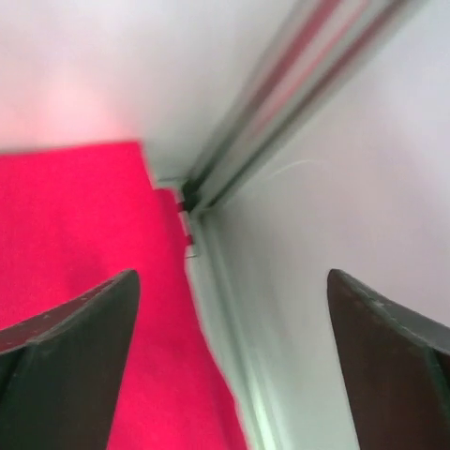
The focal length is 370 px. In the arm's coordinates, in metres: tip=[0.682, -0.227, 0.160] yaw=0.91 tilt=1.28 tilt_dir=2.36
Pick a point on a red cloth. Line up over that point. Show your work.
Red cloth: at (40, 225)
Spot straight below the gripper: (176, 314)
Error right in the picture ≈ -0.086 m
Error up in the picture ≈ 0.046 m
Picture right, in the arm's axes = (cos(yaw), sin(yaw)) = (cos(0.91), sin(0.91)) = (0.614, 0.790)
Picture up, in the arm's axes = (-sin(yaw), cos(yaw)) = (-0.790, 0.614)
Move = error right × picture right + error up × picture up = -0.086 × (0.614, 0.790) + 0.046 × (-0.790, 0.614) = (-0.089, -0.040) m
Goal = tip + move = (0.682, -0.227) + (-0.089, -0.040) = (0.593, -0.267) m
Length of the move = √((-0.089)² + (-0.040)²) = 0.098 m
Lined up already (within 0.02 m)? 0.098 ≥ 0.02, so no
